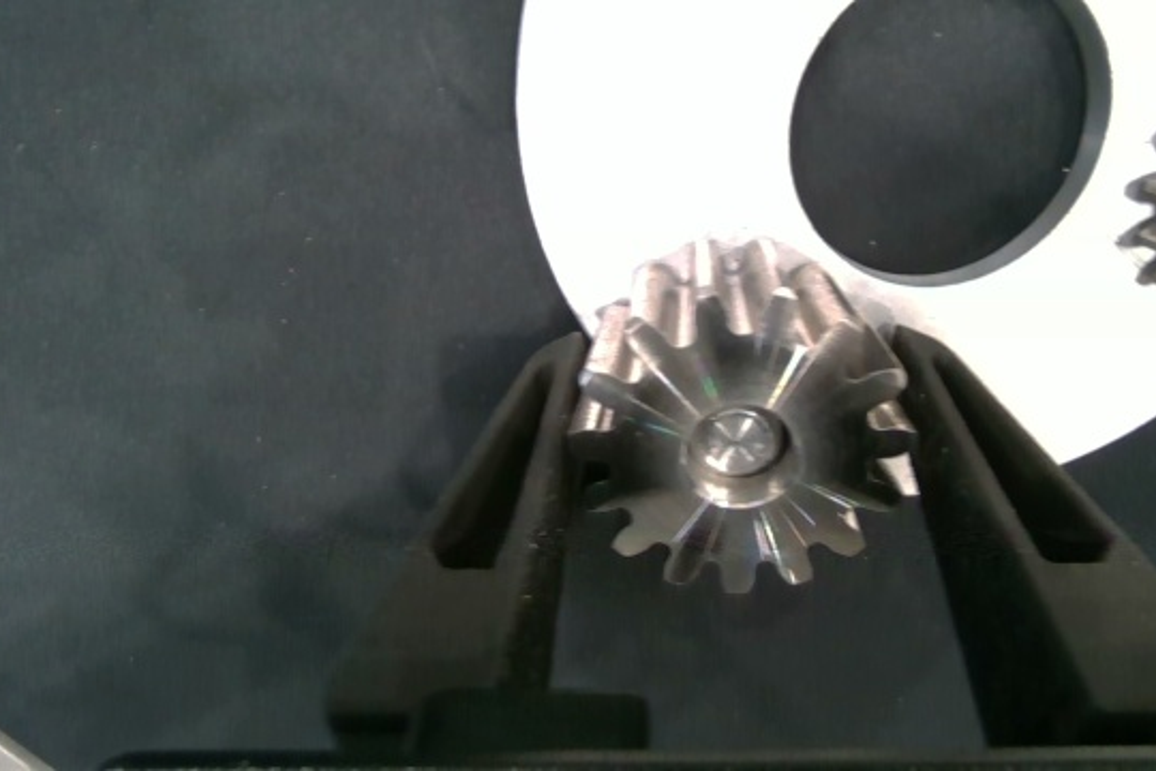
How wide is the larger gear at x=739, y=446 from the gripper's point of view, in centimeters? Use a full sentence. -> In reality, the larger gear at x=739, y=446 is 4.4 centimeters wide.
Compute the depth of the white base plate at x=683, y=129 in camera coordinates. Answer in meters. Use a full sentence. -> The depth of the white base plate at x=683, y=129 is 0.113 meters.
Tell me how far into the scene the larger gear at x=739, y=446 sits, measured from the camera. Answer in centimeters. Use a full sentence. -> The larger gear at x=739, y=446 is at a depth of 10.2 centimeters.
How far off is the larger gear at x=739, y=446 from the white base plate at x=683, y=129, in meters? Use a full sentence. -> The actual distance between the white base plate at x=683, y=129 and the larger gear at x=739, y=446 is close to 0.052 meters.
